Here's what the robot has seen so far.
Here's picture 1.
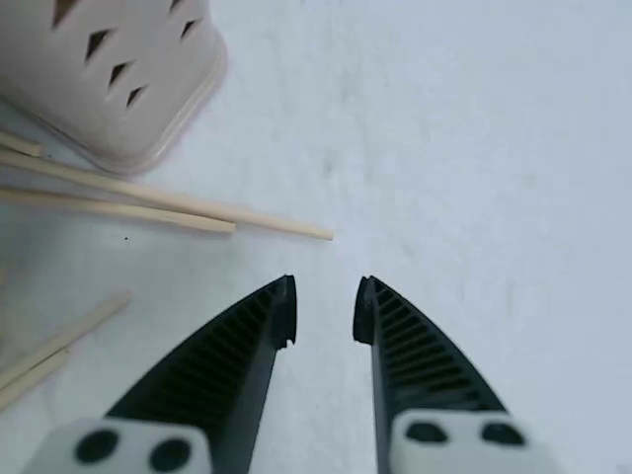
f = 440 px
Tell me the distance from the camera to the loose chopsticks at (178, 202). Roughly 18.2 centimeters.
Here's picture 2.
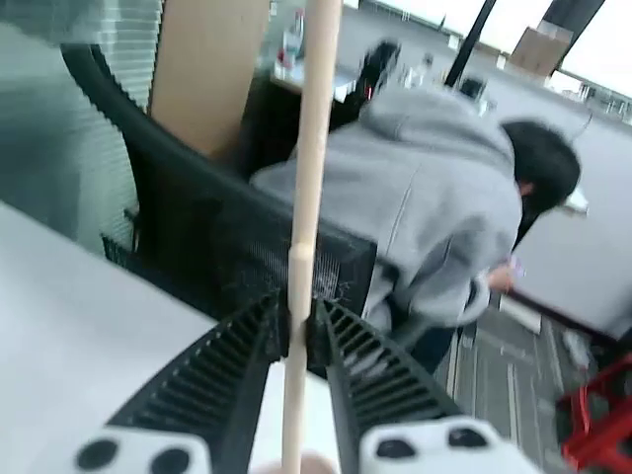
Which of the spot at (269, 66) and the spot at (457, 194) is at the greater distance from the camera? The spot at (269, 66) is further away.
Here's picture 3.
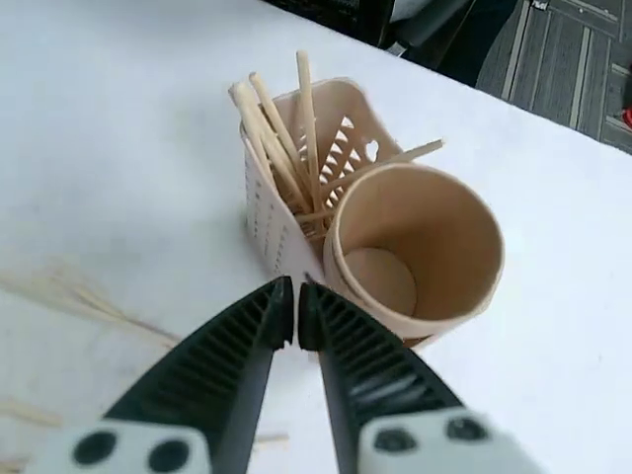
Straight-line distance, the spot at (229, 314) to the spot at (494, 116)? That's roughly 42.3 centimeters.
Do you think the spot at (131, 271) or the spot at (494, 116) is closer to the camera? the spot at (131, 271)
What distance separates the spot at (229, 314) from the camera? Estimated at 11.7 centimeters.
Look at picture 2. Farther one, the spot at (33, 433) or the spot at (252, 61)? The spot at (252, 61) is deeper.
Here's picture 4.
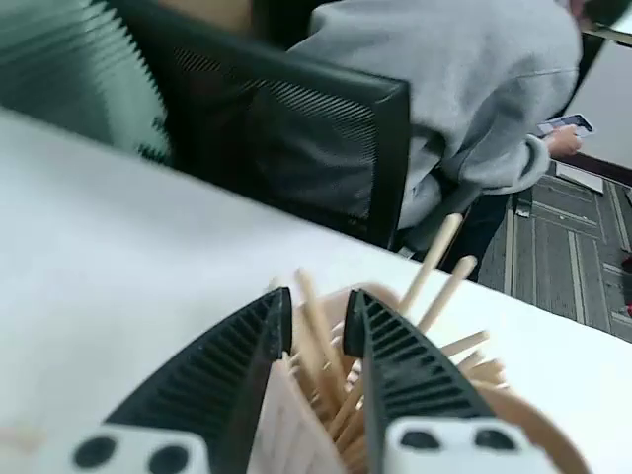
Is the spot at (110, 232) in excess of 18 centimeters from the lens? yes
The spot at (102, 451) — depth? Somewhere near 7.3 centimeters.
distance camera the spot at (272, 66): Maybe 42.5 centimeters.
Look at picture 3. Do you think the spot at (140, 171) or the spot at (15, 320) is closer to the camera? Pretty sure it's the spot at (15, 320).
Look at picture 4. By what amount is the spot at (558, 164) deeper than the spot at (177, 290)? 161.2 centimeters.
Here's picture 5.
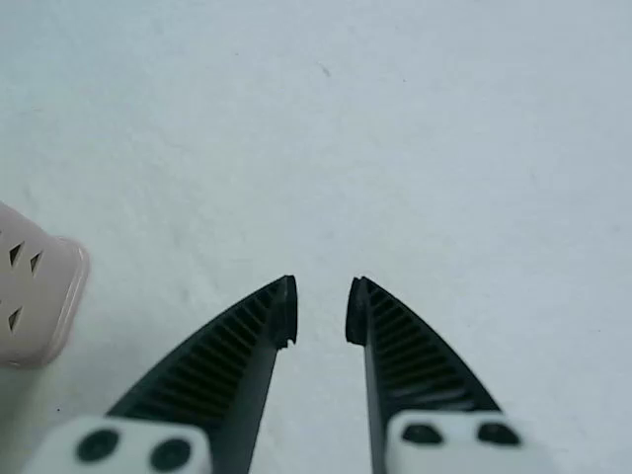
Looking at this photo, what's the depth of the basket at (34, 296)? 21.5 centimeters from the camera.
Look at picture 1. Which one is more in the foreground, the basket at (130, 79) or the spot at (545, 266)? The basket at (130, 79) is the nearer one.
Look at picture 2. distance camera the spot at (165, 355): Around 44.7 centimeters.
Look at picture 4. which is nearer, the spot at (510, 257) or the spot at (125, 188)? The closer one is the spot at (125, 188).
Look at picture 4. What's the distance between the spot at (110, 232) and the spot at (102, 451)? Straight line: 40.0 centimeters.
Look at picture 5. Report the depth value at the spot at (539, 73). Around 33.2 centimeters.
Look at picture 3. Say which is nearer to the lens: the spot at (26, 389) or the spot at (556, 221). The spot at (26, 389) is closer to the camera.
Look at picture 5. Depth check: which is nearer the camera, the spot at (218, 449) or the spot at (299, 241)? The closer one is the spot at (218, 449).
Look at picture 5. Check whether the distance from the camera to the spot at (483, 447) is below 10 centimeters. yes
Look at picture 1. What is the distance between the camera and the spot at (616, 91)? It's 21.9 centimeters away.
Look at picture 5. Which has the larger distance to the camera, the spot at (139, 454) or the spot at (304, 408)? Farther: the spot at (304, 408)
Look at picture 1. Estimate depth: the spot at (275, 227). 18.8 centimeters.
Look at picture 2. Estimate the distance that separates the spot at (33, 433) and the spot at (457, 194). About 62.3 centimeters.
